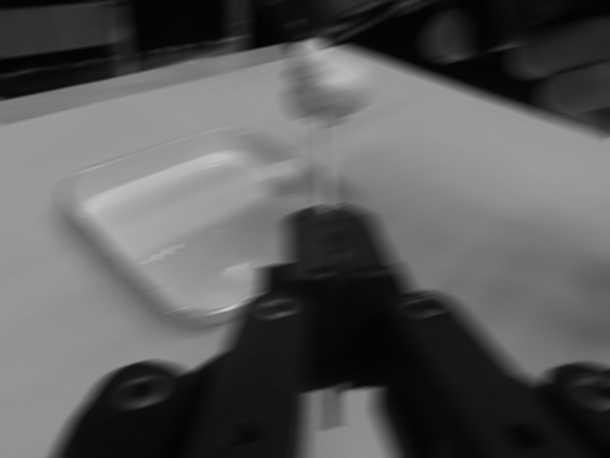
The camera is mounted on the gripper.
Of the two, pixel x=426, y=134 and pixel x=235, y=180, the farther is pixel x=426, y=134.
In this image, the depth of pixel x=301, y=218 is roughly 10.4 cm.
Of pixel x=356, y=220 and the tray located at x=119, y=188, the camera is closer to pixel x=356, y=220.
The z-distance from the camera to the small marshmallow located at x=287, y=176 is 29.4 cm.
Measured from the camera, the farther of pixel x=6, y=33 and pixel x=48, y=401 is pixel x=6, y=33.
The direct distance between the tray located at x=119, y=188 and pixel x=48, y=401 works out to 15.1 cm.
